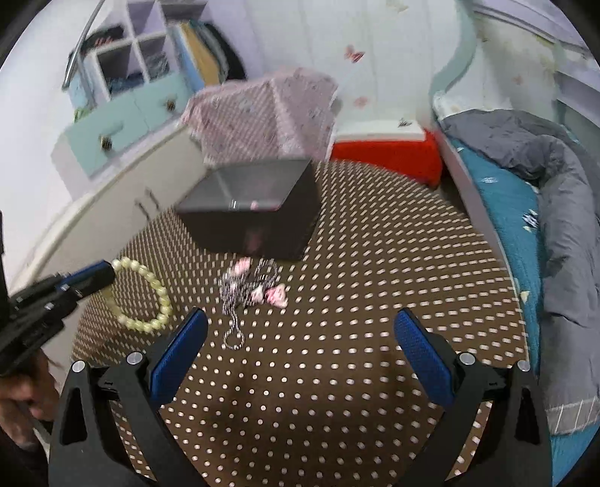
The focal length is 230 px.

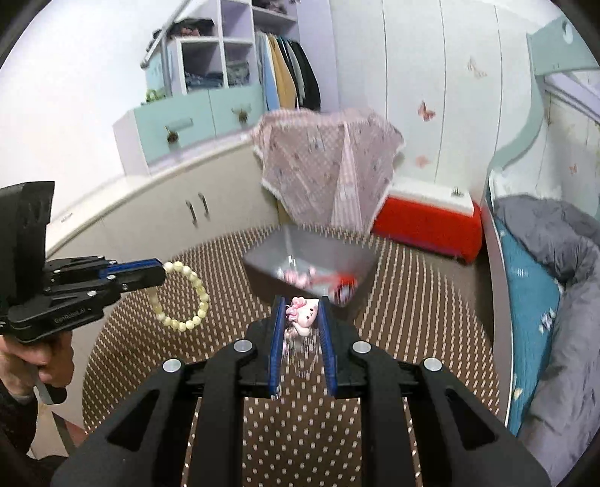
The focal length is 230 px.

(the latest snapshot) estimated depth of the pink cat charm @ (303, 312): 12 centimeters.
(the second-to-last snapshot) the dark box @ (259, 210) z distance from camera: 19 centimeters.
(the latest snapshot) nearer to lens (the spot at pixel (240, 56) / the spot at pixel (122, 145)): The spot at pixel (122, 145).
